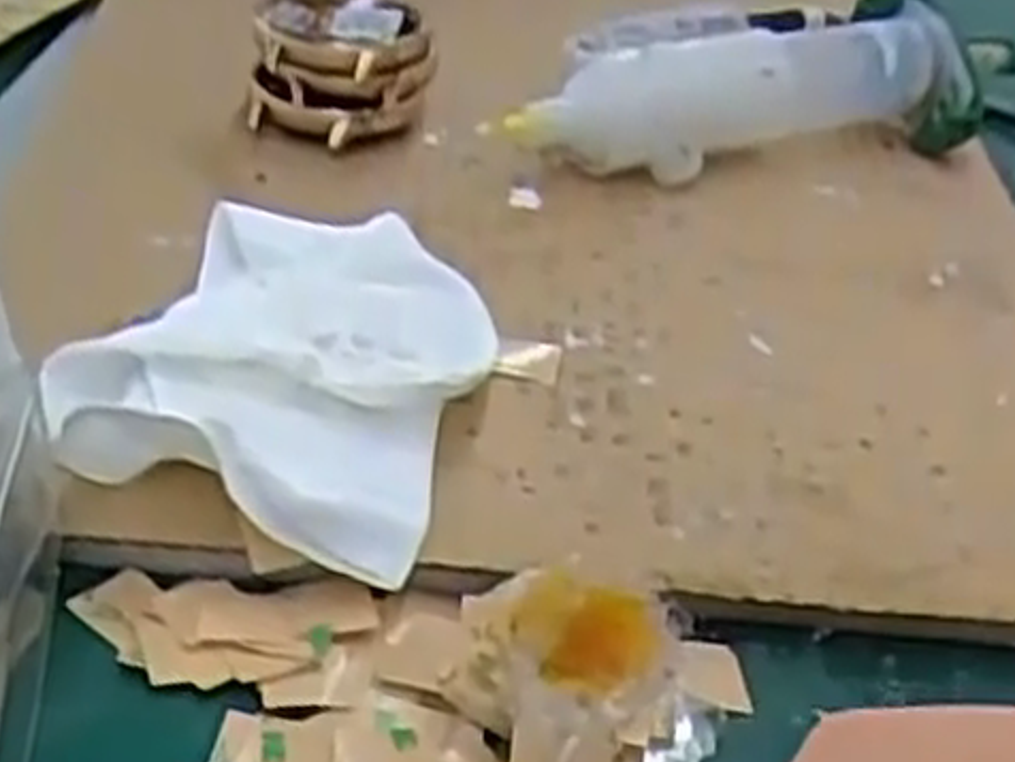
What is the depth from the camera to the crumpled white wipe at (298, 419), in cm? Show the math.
Opposite edges: (40, 370), (431, 517)
Physical size across the line of sight ≈ 8.2 cm
Size in pixels = √((431 − 40)² + (517 − 370)²) = 418 px
Focal length ≈ 1630 px
Distance = focal length × physical size ÷ size in pixels = 1630 × 8.2 ÷ 418 = 32.0 cm
